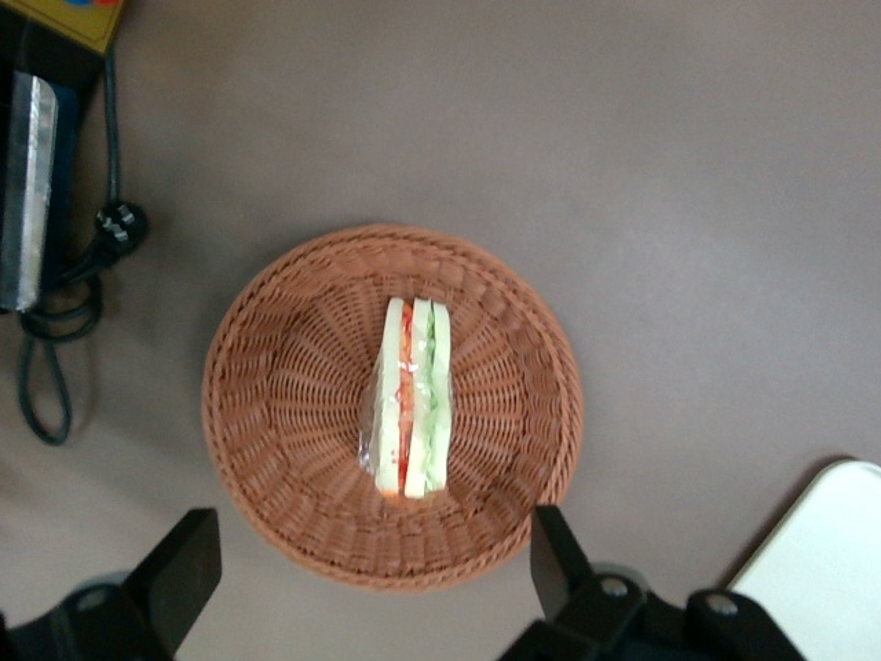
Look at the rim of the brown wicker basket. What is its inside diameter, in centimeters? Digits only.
27.4
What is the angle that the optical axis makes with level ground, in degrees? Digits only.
80
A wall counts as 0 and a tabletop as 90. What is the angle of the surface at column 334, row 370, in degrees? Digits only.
79
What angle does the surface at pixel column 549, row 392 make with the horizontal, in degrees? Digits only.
64
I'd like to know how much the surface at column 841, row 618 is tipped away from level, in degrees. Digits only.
0
